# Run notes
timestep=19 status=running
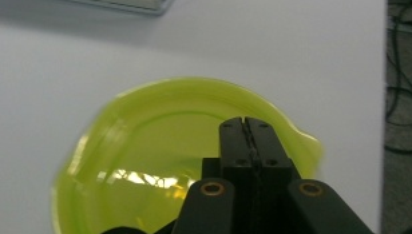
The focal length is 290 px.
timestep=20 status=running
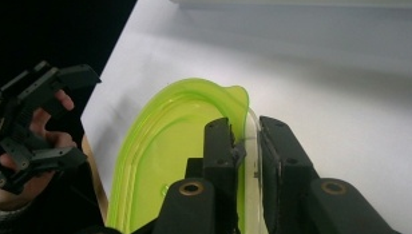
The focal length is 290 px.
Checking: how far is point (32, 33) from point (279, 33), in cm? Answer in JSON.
{"answer_cm": 69}
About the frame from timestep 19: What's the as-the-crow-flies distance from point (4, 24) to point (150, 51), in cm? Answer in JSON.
{"answer_cm": 15}
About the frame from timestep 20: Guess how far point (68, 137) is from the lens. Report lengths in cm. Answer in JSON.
{"answer_cm": 36}
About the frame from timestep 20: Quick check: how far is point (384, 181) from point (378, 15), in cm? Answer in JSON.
{"answer_cm": 8}
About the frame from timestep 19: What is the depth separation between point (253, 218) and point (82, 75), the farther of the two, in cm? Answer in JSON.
{"answer_cm": 16}
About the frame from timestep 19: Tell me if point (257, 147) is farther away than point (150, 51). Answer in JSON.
{"answer": false}
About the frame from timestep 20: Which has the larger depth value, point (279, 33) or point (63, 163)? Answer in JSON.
{"answer": "point (63, 163)"}
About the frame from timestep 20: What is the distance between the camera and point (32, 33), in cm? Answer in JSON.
{"answer_cm": 70}
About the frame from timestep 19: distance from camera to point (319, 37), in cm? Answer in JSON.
{"answer_cm": 25}
